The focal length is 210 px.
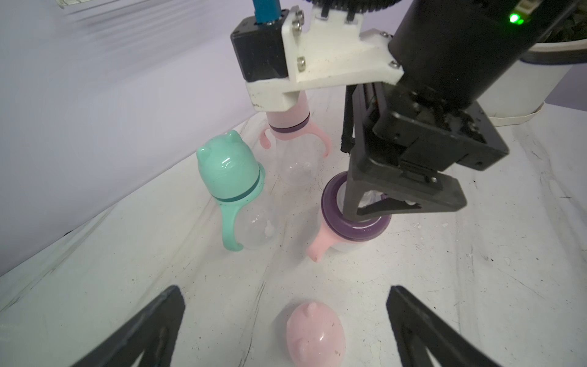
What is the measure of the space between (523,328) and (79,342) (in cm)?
56.9

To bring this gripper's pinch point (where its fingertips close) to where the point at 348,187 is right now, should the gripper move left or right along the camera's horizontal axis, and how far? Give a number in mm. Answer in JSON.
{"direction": "right", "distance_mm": 40}

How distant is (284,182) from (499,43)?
14.11 inches

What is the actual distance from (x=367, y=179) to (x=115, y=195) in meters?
0.607

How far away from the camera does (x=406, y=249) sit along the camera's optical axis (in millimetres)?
300

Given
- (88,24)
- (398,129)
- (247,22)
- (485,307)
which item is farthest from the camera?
(88,24)

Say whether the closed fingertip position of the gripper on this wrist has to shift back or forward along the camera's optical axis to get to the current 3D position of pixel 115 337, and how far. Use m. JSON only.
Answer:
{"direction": "back", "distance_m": 0.030}

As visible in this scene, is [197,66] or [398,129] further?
[197,66]

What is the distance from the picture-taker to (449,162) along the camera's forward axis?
0.347 feet

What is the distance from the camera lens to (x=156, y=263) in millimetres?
358

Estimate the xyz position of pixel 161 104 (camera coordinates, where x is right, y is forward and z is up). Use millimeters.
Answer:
(-297, 482, 168)

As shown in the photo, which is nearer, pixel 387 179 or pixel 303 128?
pixel 387 179

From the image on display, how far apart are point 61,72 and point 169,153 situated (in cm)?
22.9

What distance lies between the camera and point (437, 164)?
108mm

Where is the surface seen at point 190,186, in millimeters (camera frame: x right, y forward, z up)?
(-224, 470, -12)

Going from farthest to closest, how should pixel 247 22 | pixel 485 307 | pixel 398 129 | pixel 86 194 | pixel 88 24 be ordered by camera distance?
1. pixel 86 194
2. pixel 88 24
3. pixel 485 307
4. pixel 247 22
5. pixel 398 129

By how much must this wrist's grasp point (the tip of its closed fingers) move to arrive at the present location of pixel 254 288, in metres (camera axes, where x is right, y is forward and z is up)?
(-0.051, 0.208, -0.097)

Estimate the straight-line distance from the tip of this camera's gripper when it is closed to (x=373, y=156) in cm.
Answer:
7.6

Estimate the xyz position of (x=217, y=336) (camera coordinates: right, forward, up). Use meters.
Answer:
(-0.094, 0.273, -0.193)

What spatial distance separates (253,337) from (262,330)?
0.013 m

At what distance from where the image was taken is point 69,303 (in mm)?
339

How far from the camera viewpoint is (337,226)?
19.9 cm

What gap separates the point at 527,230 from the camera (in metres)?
0.287

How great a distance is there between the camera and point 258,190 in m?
0.260

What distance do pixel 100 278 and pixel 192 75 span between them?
0.431 meters

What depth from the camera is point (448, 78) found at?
9.8cm
